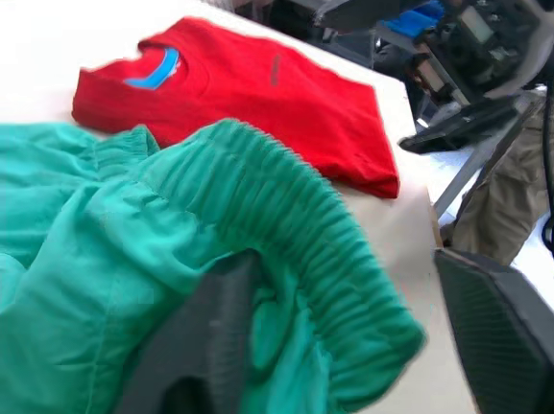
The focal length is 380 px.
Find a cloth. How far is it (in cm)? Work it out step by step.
Location: (254, 80)
Opposite edges: (108, 65), (383, 129)
Size in pixels = sqrt((383 - 108)^2 + (129 - 65)^2) = 282 px
Physical size: about 22.9 cm
Distance = focal length * physical size / size in pixels = 380 * 22.9 / 282 = 30.9 cm
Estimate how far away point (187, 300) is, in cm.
7.4
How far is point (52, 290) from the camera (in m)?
0.082
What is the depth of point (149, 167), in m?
0.106
